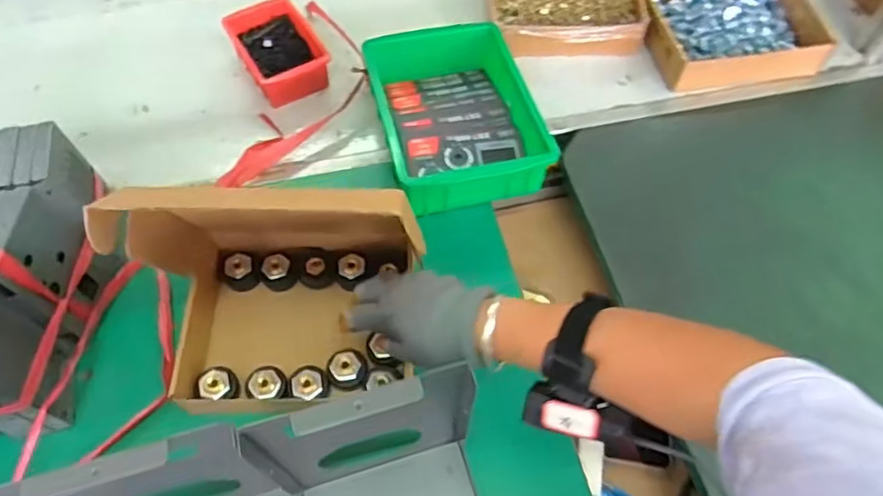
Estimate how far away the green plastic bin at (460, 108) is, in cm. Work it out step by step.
Edge pixels: (439, 27), (489, 204)
Physical size ≈ 22.5 cm
Size in pixels = √((489 − 439)² + (204 − 27)²) = 184 px
Focal length ≈ 590 px
Depth = focal length × physical size ÷ size in pixels = 590 × 22.5 ÷ 184 = 72.1 cm
